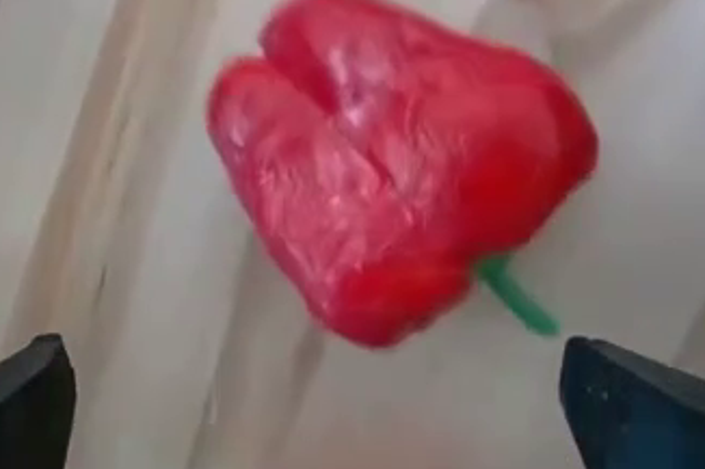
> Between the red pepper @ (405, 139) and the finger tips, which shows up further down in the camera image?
The finger tips are further down in the camera image.
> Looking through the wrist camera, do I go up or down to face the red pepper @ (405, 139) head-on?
Up, as the camera sees it.
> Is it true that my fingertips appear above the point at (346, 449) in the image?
Yes.
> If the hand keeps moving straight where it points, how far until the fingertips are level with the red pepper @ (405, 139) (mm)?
22 millimetres forward.
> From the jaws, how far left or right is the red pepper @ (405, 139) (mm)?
Should be 15 millimetres right.
